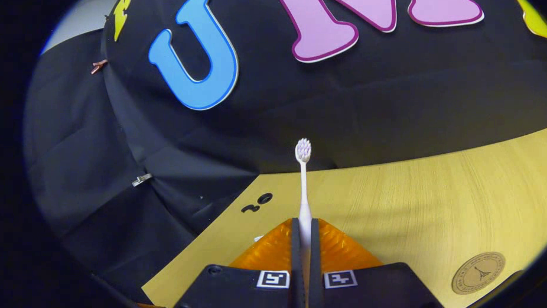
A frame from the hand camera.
The toothbrush or the spot at pixel (158, 100), which one's closer? Not visible? Then just say n/a.
the toothbrush
please estimate depth for the spot at pixel (225, 175)
(Unit: m)
0.704 m
